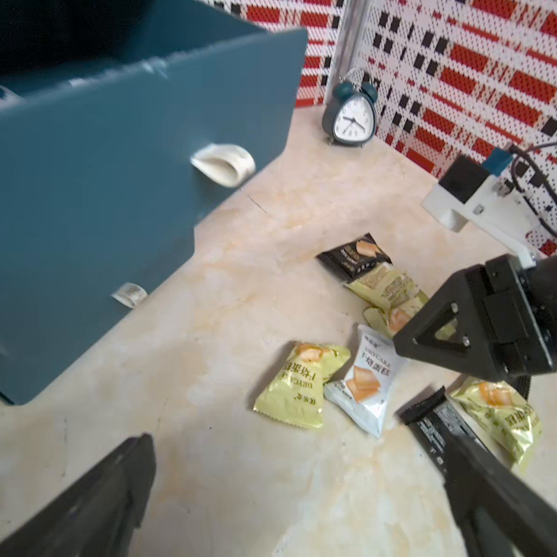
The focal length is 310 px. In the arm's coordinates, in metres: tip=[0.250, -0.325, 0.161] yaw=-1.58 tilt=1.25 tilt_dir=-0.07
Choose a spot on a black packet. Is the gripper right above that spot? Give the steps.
Black packet: pixel (354, 258)
Where the gripper would land: (250, 533)
Offset right in the image ≈ 0.094 m
Offset up in the image ≈ 0.238 m
Image right, in the arm's axes = (cos(yaw), sin(yaw)) = (cos(-1.58), sin(-1.58)) = (-0.009, -1.000)
Image up, in the arm's axes = (-sin(yaw), cos(yaw)) = (1.000, -0.009)
Move = offset right · image right + offset up · image up = 0.094 · (-0.009, -1.000) + 0.238 · (1.000, -0.009) = (0.237, -0.096) m
Goal = tip + move = (0.250, -0.325) + (0.237, -0.096) = (0.487, -0.421) m
Length of the move = √(0.237² + (-0.096)²) = 0.256 m
Lined up (within 0.02 m)? 0.256 ≥ 0.02, so no
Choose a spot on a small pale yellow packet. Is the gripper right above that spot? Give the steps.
Small pale yellow packet: pixel (292, 401)
Where the gripper would land: (250, 533)
Offset right in the image ≈ 0.023 m
Offset up in the image ≈ 0.075 m
Image right, in the arm's axes = (cos(yaw), sin(yaw)) = (cos(-1.58), sin(-1.58)) = (-0.009, -1.000)
Image up, in the arm's axes = (-sin(yaw), cos(yaw)) = (1.000, -0.009)
Move = offset right · image right + offset up · image up = 0.023 · (-0.009, -1.000) + 0.075 · (1.000, -0.009) = (0.075, -0.024) m
Goal = tip + move = (0.250, -0.325) + (0.075, -0.024) = (0.325, -0.349) m
Length of the move = √(0.075² + (-0.024)²) = 0.079 m
Lined up (within 0.02 m)? 0.079 ≥ 0.02, so no
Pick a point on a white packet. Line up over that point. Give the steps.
White packet: pixel (360, 393)
Where the gripper would land: (250, 533)
Offset right in the image ≈ 0.081 m
Offset up in the image ≈ 0.086 m
Image right, in the arm's axes = (cos(yaw), sin(yaw)) = (cos(-1.58), sin(-1.58)) = (-0.009, -1.000)
Image up, in the arm's axes = (-sin(yaw), cos(yaw)) = (1.000, -0.009)
Move = offset right · image right + offset up · image up = 0.081 · (-0.009, -1.000) + 0.086 · (1.000, -0.009) = (0.085, -0.082) m
Goal = tip + move = (0.250, -0.325) + (0.085, -0.082) = (0.335, -0.407) m
Length of the move = √(0.085² + (-0.082)²) = 0.118 m
Lined up before the move (within 0.02 m)? 0.118 ≥ 0.02, so no
